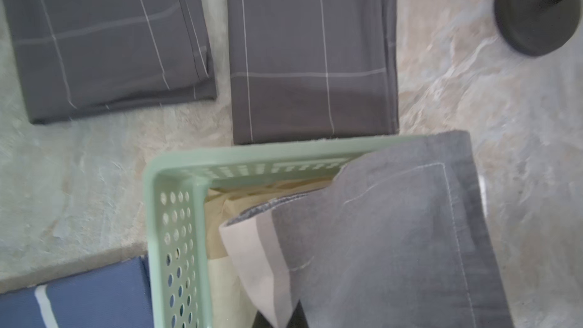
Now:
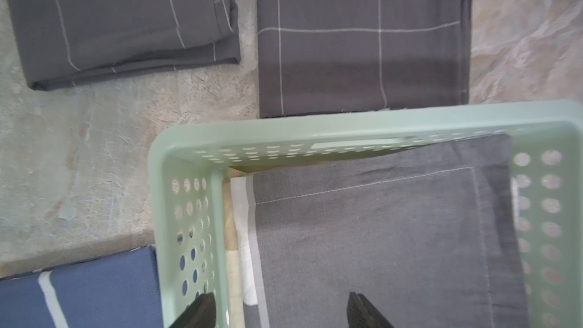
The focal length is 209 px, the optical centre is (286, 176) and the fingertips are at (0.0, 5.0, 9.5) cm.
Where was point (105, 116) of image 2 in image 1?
[99, 145]
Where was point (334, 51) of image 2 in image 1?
[292, 91]
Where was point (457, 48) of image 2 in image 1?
[385, 88]
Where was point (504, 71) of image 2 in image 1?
[425, 103]
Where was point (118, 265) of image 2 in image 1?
[110, 275]
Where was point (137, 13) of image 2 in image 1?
[129, 62]
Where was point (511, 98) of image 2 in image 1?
[432, 124]
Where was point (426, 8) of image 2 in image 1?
[360, 57]
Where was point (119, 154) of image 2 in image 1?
[111, 177]
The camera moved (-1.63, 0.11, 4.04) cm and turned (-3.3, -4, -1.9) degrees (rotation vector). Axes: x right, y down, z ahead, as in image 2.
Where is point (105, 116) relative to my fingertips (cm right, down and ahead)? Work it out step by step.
In image 1: (99, 145)
Lens distortion: small
With the camera's turn undone = (99, 145) rotated by (3.3, 4, 1.9) degrees = (123, 129)
Disparity in x = 123 - 105 = 18 px
Pixels from centre = 123 - 286 = -163 px
Depth = (focal length × move right - pixels from centre × move ahead) / disparity = (209 × (-1.63) - (-163) × 4.04) / 18 = (-340.67 - (-658.52)) / 18 = 317.85 / 18 = 17.7 cm
Right of the camera ≈ -15.3 cm
Down from the camera ≈ -4.8 cm
Offset = (right, down, depth) - fingertips = (-15.3, -4.8, 17.7) - (0.0, 5.0, 9.5) = (-15.3, -9.8, 8.2) cm
Would closing now pinch that exact spot? no
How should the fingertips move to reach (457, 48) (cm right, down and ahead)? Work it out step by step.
In image 1: (385, 88)
Lens distortion: small
With the camera's turn undone = (385, 88) rotated by (3.3, 4, 1.9) degrees = (410, 74)
Disparity in x = 410 - 457 = -47 px
Pixels from centre = 410 - 286 = 124 px
Depth = (focal length × move right - pixels from centre × move ahead) / disparity = (209 × (-1.63) - 124 × 4.04) / (-47) = (-340.67 - 500.96) / (-47) = -841.63 / (-47) = 17.9 cm
Right of the camera ≈ 14.7 cm
Down from the camera ≈ -10.4 cm
Offset = (right, down, depth) - fingertips = (14.7, -10.4, 17.9) - (0.0, 5.0, 9.5) = (14.7, -15.4, 8.4) cm
Would closing now pinch that exact spot? no
